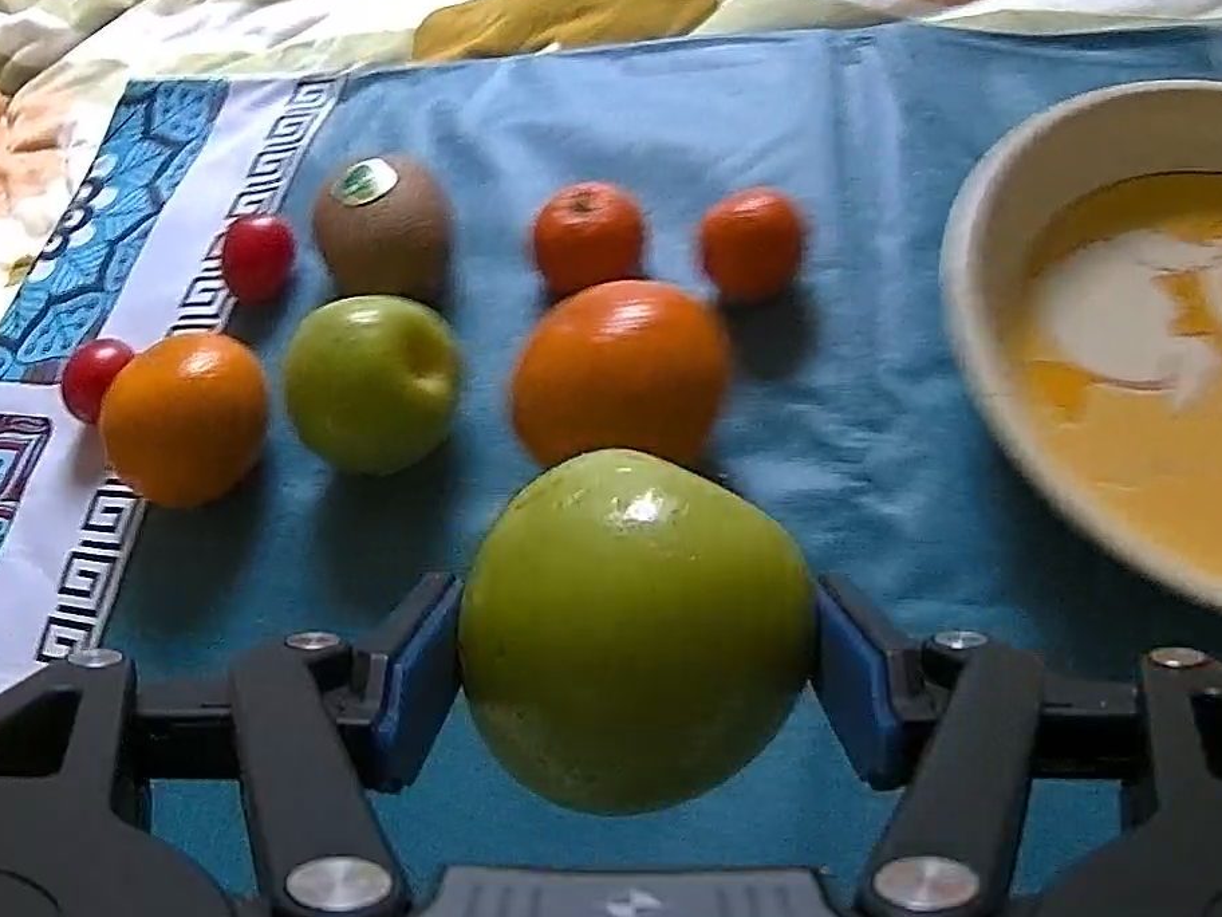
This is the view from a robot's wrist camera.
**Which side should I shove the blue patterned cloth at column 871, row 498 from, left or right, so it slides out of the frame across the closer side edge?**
left

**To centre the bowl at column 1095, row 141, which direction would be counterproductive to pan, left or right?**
left

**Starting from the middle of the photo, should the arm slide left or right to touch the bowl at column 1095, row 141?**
right

